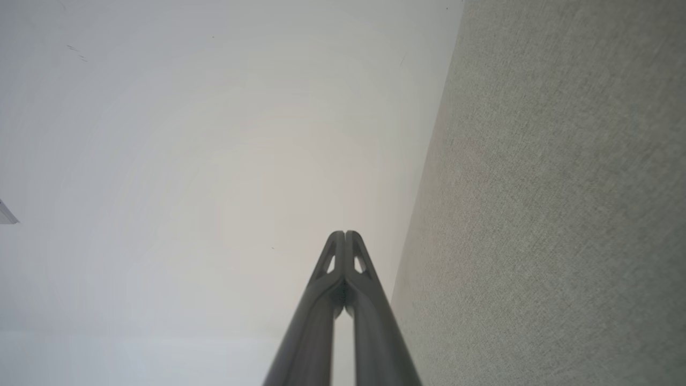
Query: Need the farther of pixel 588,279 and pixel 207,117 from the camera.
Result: pixel 207,117
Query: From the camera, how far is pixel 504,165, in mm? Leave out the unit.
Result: 182
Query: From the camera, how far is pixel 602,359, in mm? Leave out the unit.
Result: 118
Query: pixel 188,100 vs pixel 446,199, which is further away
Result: pixel 188,100
